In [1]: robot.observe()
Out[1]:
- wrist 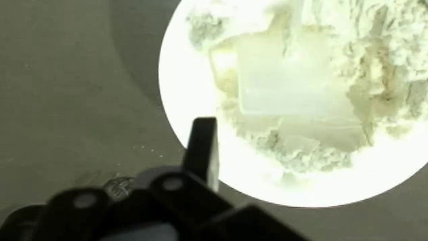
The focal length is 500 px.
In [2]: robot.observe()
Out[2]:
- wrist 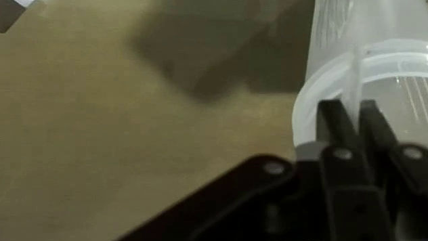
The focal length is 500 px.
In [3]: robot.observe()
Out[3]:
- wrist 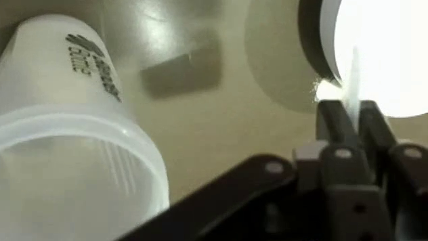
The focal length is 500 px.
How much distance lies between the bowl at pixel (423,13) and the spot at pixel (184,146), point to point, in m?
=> As the crow flies, the bowl at pixel (423,13) to the spot at pixel (184,146) is 0.222m.
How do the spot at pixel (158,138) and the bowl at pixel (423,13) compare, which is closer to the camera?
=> Between the spot at pixel (158,138) and the bowl at pixel (423,13), the one closer to the camera is the bowl at pixel (423,13).
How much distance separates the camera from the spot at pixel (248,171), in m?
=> From the lens, the spot at pixel (248,171) is about 0.119m away.
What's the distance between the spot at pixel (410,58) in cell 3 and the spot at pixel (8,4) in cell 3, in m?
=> As the crow flies, the spot at pixel (410,58) in cell 3 to the spot at pixel (8,4) in cell 3 is 0.293m.
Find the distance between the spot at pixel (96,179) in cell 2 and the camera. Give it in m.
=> From the lens, the spot at pixel (96,179) in cell 2 is about 0.481m away.
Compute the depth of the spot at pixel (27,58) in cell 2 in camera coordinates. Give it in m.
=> The distance from the camera to the spot at pixel (27,58) in cell 2 is 0.394m.
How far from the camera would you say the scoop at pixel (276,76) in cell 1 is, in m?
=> From where the picture was taken, the scoop at pixel (276,76) in cell 1 is about 0.265m away.
